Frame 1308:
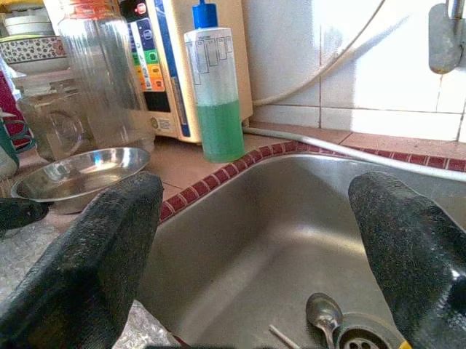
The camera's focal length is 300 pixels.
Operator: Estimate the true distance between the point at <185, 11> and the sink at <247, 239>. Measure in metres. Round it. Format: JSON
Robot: {"answer_m": 0.32}
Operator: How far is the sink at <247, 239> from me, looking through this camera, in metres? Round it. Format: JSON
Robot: {"answer_m": 0.43}
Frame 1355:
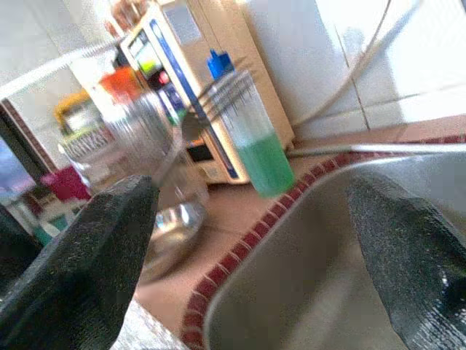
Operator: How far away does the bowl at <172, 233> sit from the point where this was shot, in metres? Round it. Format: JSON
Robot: {"answer_m": 0.44}
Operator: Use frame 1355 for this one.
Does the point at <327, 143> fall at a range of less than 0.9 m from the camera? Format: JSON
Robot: {"answer": true}
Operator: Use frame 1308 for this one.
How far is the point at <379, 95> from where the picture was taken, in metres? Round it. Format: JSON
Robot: {"answer_m": 0.42}
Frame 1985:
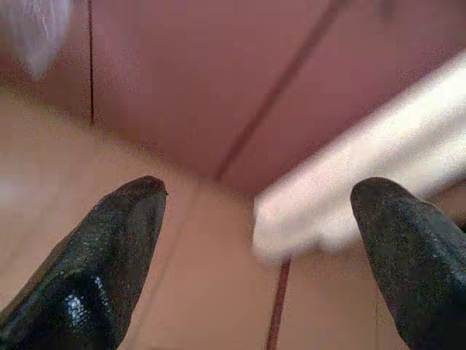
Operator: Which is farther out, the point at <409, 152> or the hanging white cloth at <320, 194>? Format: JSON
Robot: {"answer": "hanging white cloth at <320, 194>"}
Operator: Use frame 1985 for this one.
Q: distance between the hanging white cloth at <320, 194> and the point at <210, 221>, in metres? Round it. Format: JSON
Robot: {"answer_m": 0.38}
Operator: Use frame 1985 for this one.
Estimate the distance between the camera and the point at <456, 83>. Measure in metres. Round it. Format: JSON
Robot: {"answer_m": 0.34}
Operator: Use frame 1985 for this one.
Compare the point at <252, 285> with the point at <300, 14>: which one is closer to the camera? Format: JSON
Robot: {"answer": "point at <300, 14>"}
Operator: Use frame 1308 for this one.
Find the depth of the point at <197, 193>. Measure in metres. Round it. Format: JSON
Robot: {"answer_m": 0.35}
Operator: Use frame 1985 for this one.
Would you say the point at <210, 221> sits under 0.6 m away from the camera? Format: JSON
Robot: {"answer": false}
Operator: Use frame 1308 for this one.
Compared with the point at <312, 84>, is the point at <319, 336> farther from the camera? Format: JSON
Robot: {"answer": false}
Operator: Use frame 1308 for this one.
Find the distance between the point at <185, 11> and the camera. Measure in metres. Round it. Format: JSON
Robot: {"answer_m": 0.37}
